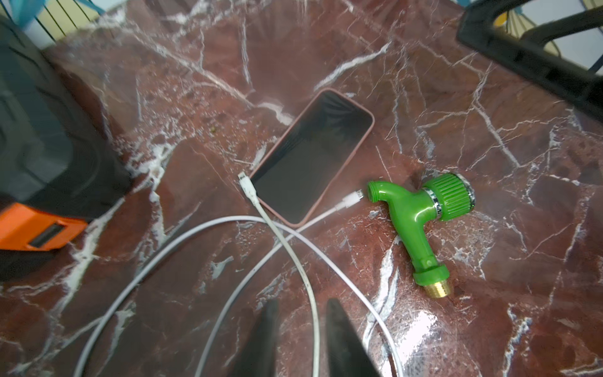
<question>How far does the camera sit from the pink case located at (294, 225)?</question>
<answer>0.206 m</answer>
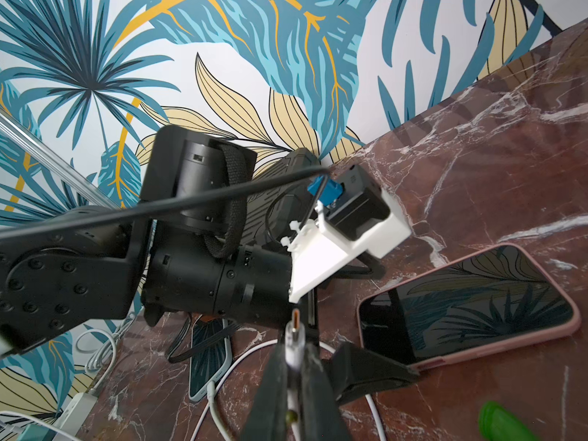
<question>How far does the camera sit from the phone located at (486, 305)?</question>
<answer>0.191 m</answer>
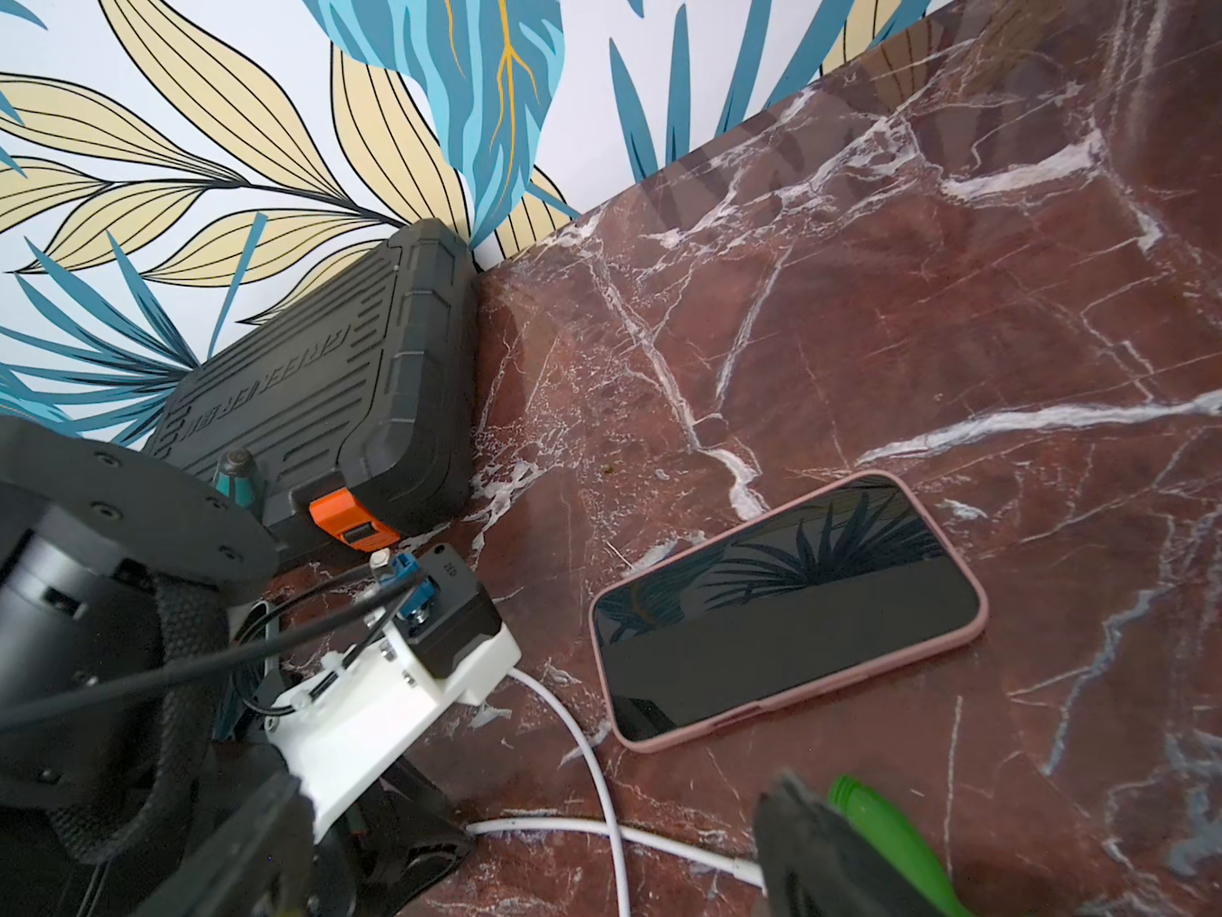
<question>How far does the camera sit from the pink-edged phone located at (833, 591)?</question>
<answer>0.227 m</answer>
